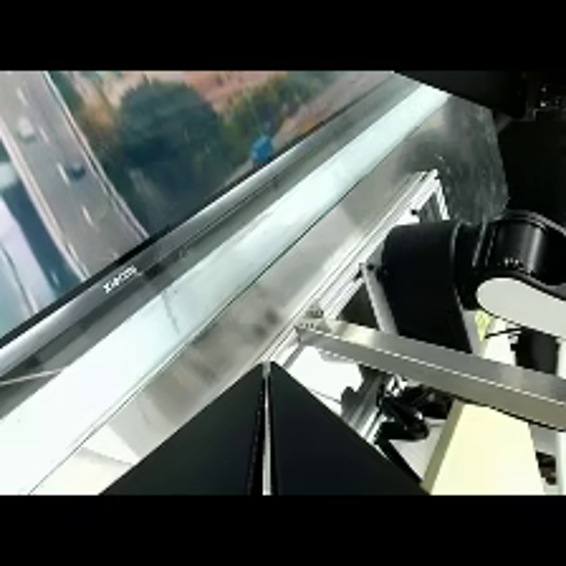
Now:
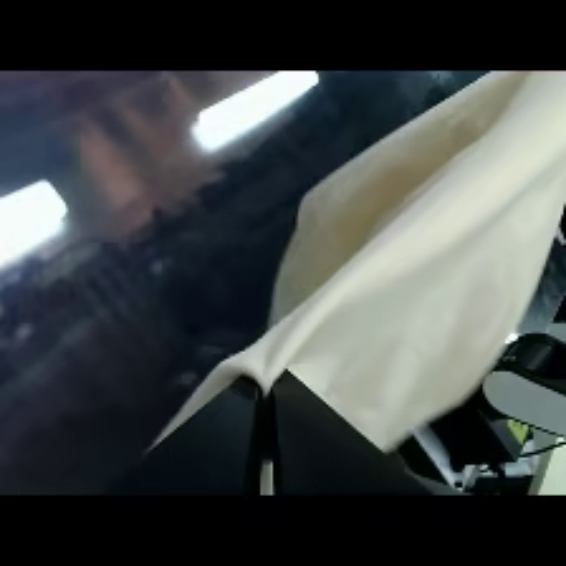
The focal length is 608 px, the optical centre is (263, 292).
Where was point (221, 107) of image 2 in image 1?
out of view
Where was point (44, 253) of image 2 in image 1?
out of view
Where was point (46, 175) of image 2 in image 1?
out of view
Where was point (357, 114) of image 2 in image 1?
out of view
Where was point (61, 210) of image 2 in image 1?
out of view
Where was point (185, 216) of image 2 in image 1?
out of view
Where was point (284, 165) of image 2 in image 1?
out of view
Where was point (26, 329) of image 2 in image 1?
out of view
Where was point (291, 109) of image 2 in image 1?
out of view
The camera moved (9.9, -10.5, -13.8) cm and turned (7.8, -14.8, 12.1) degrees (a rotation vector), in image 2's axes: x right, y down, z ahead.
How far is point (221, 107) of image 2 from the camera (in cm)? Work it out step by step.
Match in image 1: out of view, so can't triangulate
Depth by eye ≈ 70.0 cm
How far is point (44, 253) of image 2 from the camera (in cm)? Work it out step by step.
Match in image 1: out of view, so can't triangulate
Depth by eye ≈ 52.6 cm
